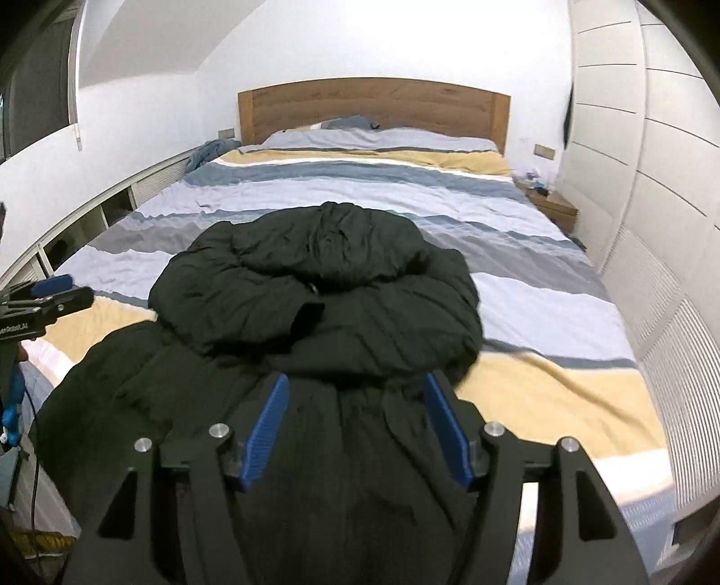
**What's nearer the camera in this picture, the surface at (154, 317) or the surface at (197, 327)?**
the surface at (197, 327)

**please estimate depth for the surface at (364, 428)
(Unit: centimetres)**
23.5 cm

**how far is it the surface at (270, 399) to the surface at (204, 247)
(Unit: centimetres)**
41.0 cm

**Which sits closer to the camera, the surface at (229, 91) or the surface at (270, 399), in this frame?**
the surface at (270, 399)

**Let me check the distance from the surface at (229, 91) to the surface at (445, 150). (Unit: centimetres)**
164.8 cm

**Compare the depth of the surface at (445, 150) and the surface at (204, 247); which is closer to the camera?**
the surface at (204, 247)

